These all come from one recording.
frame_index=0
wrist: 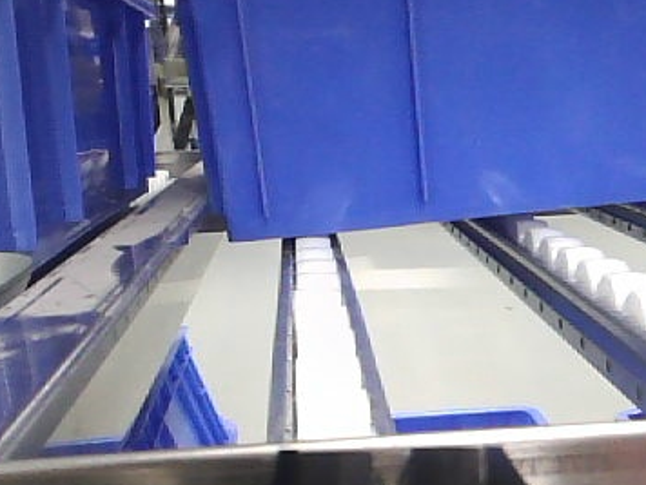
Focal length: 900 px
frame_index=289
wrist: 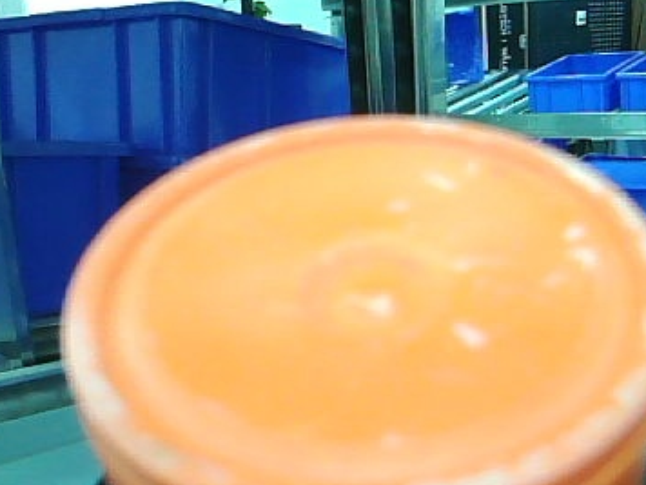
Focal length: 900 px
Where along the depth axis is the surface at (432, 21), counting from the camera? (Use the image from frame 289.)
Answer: Approximately 1.067 m.
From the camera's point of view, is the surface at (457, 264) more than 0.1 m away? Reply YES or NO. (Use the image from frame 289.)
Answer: NO.
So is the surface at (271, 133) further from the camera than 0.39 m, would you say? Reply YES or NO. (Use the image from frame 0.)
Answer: YES.
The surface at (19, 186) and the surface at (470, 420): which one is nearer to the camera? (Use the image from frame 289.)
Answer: The surface at (470, 420).
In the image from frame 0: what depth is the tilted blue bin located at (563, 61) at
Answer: Approximately 0.542 m.
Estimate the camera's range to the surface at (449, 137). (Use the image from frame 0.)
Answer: Approximately 0.549 m.
